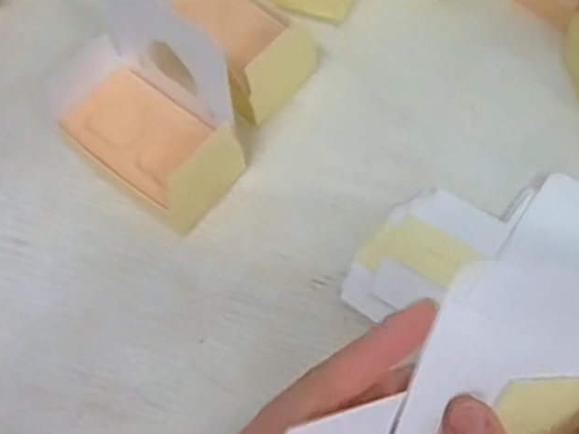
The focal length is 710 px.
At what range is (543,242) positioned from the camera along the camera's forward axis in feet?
1.33

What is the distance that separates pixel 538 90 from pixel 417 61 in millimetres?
83

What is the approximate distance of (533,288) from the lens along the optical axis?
403mm

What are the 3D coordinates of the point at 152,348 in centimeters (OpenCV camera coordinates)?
(-7.5, 7.5, 41.3)

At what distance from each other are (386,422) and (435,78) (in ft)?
0.97

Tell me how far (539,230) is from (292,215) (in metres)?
0.15

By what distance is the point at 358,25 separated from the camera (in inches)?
19.26

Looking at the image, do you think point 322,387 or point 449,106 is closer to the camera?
point 322,387

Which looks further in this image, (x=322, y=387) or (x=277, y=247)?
(x=277, y=247)

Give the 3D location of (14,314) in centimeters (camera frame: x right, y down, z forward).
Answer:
(-15.6, 5.7, 43.4)

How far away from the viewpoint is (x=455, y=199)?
42.7 centimetres

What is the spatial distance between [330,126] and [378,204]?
0.213ft

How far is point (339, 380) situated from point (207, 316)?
0.679 feet

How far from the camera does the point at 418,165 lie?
0.44 meters

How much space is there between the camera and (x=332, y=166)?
447 mm

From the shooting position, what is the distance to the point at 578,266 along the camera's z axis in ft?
1.30

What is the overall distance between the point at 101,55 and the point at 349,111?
0.500 feet

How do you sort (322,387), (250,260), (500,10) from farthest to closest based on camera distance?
(500,10) > (250,260) > (322,387)

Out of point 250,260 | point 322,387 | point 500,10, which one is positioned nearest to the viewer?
point 322,387

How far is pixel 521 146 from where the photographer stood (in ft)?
1.45

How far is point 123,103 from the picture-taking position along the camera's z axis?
447 millimetres

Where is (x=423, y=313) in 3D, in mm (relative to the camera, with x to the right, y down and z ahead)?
(43, 31, 221)
